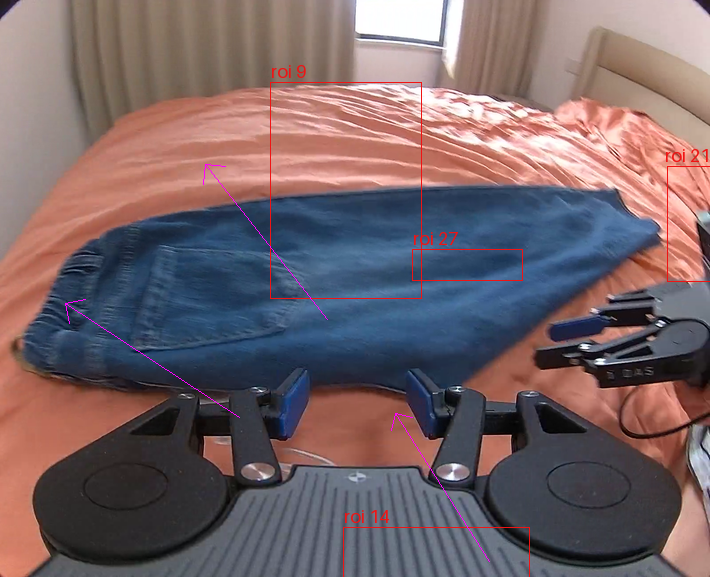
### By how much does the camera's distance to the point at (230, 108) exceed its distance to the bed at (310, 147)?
19.6 centimetres.

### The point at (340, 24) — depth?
120.8 centimetres.

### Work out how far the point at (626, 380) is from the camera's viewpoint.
16.2 centimetres.

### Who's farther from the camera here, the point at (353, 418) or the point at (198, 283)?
The point at (198, 283).

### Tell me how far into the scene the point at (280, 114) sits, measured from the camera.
68.2 centimetres.

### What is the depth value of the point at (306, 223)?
38.6 centimetres.

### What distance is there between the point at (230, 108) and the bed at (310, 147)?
40.0 centimetres.

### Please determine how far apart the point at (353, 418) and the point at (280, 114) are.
70.9 centimetres.

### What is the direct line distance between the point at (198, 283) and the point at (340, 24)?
160.2 centimetres.

